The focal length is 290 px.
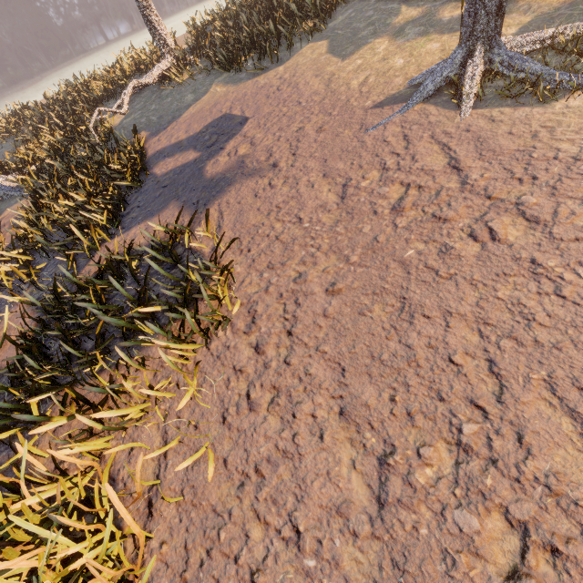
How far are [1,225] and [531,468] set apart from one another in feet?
57.2

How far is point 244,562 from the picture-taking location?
125 inches

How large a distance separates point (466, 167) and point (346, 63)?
6.30m

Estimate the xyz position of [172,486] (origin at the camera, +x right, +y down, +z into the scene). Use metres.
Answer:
(-1.58, 2.59, 3.87)

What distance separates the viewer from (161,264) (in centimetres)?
681

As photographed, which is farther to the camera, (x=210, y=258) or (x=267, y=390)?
(x=210, y=258)

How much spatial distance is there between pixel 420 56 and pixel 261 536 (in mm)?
10639

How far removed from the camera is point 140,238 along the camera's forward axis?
7.81 meters

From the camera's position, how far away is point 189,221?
674 centimetres

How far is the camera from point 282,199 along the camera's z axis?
6.62 metres

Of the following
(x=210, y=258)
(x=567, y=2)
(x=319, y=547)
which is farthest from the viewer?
(x=567, y=2)

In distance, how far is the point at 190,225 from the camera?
732 cm

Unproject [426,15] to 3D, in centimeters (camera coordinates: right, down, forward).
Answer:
(399, -812, 859)

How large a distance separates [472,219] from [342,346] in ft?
9.54

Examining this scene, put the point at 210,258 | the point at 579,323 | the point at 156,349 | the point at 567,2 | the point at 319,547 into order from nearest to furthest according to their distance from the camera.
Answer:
the point at 319,547 → the point at 579,323 → the point at 156,349 → the point at 210,258 → the point at 567,2

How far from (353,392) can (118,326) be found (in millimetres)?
4572

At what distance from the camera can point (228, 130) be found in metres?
9.59

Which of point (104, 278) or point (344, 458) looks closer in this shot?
point (344, 458)

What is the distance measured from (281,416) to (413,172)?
498 cm

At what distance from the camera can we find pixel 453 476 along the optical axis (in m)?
3.00

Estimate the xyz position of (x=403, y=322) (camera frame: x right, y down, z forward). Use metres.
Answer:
(1.56, 0.43, 4.09)

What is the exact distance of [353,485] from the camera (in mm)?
3230

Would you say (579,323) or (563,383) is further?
(579,323)
